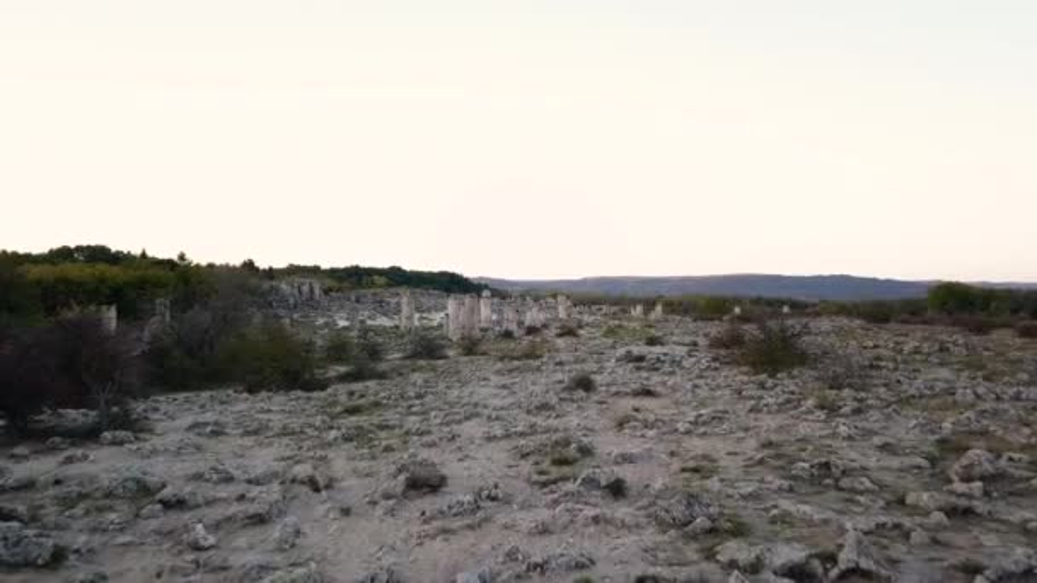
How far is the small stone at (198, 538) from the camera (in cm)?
740.2
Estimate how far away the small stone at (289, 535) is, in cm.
759.8
